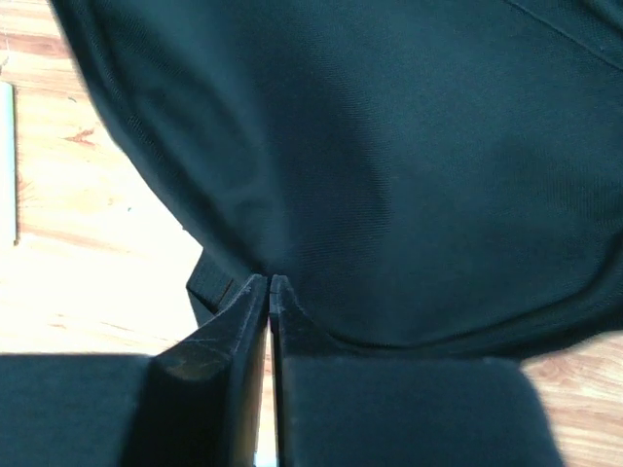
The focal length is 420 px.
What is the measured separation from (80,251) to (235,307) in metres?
0.249

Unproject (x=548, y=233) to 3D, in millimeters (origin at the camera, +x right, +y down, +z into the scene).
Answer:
(144, 0, 263)

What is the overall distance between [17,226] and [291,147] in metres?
0.225

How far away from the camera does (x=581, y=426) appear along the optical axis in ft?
0.934

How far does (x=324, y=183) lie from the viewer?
258 mm

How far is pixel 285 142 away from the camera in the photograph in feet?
0.833

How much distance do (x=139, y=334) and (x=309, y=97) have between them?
0.207m

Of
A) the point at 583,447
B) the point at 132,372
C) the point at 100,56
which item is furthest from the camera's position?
the point at 583,447

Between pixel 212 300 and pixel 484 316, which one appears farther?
pixel 212 300

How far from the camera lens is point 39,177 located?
304 mm

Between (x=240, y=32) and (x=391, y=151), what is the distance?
115 millimetres

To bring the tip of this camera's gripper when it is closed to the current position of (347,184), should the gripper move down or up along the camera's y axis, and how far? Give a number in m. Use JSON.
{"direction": "up", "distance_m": 0.049}

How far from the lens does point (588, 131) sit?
0.841 feet

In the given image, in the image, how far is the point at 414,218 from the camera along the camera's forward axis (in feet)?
0.858

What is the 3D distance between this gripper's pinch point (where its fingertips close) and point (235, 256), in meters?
0.105

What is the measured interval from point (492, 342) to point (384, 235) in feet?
0.307

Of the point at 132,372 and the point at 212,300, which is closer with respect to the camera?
the point at 132,372

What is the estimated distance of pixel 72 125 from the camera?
11.85 inches

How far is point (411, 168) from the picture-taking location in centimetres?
25.9

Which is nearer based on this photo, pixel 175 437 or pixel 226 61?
pixel 175 437

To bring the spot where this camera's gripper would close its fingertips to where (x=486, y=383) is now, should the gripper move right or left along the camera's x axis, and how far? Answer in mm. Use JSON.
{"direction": "right", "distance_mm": 29}

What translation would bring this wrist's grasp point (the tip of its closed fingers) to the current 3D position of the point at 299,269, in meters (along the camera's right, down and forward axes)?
(0.007, 0.003, 0.106)

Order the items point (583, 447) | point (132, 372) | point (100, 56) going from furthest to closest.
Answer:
point (583, 447), point (100, 56), point (132, 372)

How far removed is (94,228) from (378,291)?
0.211 meters

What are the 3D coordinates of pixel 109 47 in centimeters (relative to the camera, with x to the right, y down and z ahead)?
(-12.5, -11.5, 24.8)

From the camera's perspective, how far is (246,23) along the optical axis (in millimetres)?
247

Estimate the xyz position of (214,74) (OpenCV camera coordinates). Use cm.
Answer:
(-5.8, -9.5, 24.6)
